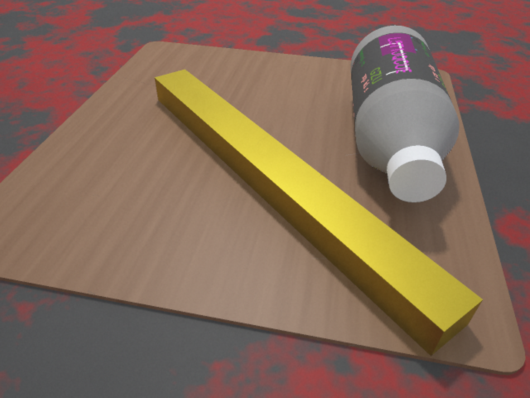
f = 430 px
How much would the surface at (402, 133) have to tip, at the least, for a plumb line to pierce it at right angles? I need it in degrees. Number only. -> 42
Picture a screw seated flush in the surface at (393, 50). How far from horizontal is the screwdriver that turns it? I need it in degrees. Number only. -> 75
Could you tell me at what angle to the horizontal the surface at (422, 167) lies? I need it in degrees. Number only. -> 90
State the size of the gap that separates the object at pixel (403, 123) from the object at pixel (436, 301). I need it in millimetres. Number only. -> 20
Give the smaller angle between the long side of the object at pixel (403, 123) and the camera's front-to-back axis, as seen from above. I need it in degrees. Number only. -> 6
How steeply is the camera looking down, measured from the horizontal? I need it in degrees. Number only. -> 42
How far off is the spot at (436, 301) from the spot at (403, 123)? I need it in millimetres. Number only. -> 104
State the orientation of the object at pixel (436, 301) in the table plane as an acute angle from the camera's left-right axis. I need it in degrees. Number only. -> 54
